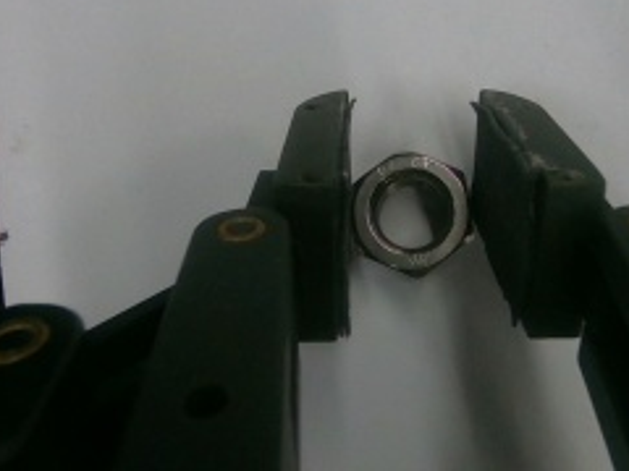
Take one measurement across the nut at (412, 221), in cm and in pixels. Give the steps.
True span ≈ 1.9 cm
Edge pixels: (412, 155), (412, 276)
Span in the image = 276 - 155 = 121 px
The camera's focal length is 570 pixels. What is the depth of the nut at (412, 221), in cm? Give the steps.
Depth = focal length * true span / span in the image = 570 * 1.9 / 121 = 9.0 cm
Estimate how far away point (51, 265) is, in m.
0.115
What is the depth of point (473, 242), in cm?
10.8
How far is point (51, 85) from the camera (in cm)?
12.5
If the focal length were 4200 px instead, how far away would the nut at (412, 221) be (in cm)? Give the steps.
Depth = focal length * true span / span in the image = 4200 * 1.9 / 121 = 66.0 cm
